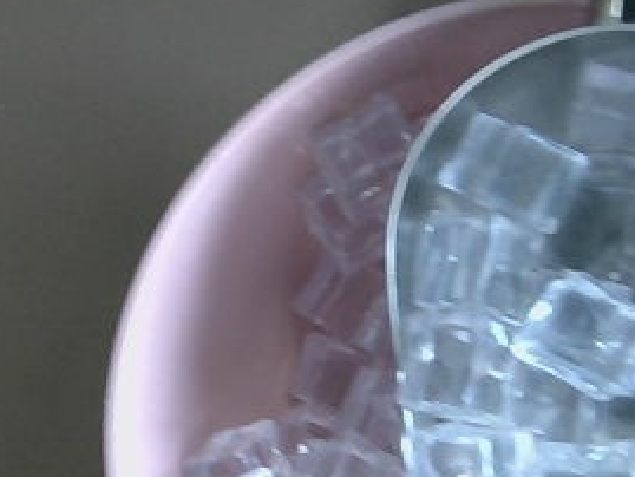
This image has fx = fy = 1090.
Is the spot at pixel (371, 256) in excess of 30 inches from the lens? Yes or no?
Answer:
No.
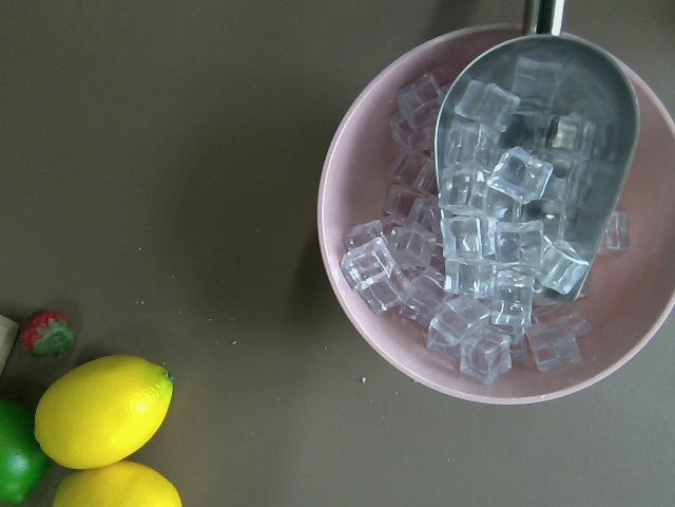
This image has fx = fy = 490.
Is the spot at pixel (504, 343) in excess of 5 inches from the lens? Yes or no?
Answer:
Yes.
